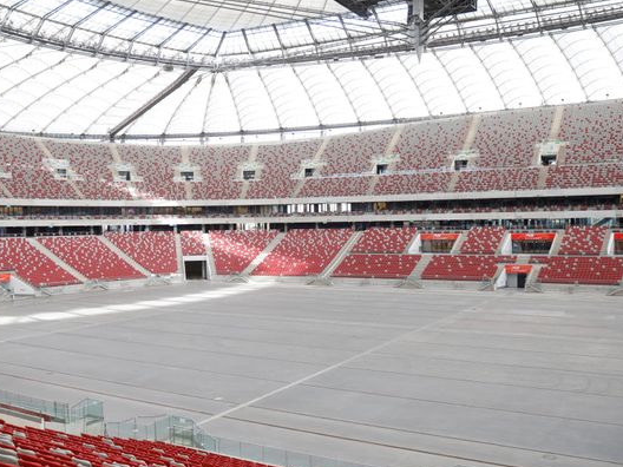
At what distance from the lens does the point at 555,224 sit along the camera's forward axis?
62.0 meters

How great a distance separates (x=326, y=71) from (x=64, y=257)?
34109 mm

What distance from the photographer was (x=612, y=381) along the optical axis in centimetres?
2361

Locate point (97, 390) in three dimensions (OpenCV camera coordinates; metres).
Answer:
(-8.20, 6.03, 22.26)

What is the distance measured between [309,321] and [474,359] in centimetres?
1354

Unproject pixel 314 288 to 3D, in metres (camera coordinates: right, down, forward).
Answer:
(0.25, 5.48, 59.09)

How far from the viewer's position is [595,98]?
2539 inches

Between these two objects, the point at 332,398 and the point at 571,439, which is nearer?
the point at 571,439

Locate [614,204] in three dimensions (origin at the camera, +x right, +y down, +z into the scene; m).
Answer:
(29.92, -2.82, 60.37)

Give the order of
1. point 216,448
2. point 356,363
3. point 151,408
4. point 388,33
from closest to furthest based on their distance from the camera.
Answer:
point 216,448, point 151,408, point 356,363, point 388,33

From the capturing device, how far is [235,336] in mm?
33192

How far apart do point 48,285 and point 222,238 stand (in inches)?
943

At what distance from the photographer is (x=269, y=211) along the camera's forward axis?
7639cm

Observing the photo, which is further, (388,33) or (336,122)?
(336,122)

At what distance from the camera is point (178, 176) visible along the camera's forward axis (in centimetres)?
7839

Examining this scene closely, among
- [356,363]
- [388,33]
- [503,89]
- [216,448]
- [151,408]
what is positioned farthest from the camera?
[503,89]

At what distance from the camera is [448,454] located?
54.0ft

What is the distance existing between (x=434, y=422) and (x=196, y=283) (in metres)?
48.1

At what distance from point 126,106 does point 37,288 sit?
88.9ft

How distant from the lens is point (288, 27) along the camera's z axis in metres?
54.7

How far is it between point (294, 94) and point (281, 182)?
449 inches

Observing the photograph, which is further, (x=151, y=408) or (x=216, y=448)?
(x=151, y=408)

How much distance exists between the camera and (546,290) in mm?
53523
